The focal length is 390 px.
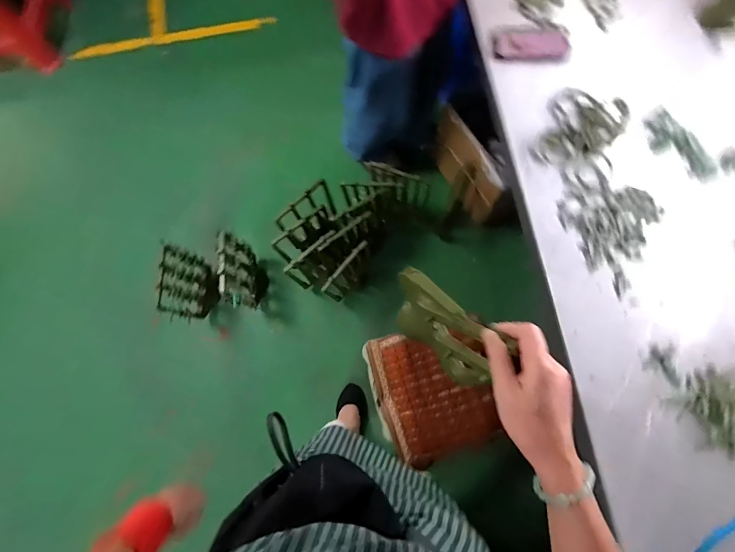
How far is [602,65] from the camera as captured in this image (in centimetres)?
83.3

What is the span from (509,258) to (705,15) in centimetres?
74.8

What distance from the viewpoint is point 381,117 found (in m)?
1.245

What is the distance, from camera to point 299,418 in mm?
1461

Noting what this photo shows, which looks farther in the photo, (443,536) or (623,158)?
(623,158)

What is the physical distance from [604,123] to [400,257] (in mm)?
831

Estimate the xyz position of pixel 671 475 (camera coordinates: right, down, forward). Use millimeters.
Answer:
(494, 325, 640)

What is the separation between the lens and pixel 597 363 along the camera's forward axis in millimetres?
692

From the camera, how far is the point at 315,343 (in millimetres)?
1495

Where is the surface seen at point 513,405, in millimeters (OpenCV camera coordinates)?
(138, 123, 372)

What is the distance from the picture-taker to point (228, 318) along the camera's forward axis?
1.542 metres

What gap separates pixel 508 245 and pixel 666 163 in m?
0.596

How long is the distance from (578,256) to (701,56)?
0.546m

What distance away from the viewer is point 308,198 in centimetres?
124.4

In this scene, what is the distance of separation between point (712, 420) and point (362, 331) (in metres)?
1.030

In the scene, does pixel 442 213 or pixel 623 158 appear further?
pixel 442 213

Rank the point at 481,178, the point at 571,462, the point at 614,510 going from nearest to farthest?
the point at 571,462
the point at 614,510
the point at 481,178

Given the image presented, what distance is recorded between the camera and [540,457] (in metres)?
0.352

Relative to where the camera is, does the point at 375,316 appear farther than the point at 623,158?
Yes

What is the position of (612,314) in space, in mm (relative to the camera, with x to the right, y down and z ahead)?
(442, 70, 709)

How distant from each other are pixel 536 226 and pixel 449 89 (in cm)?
71.4

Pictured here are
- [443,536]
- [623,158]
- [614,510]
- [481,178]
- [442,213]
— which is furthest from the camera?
[442,213]

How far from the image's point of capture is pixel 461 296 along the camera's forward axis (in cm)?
143.9
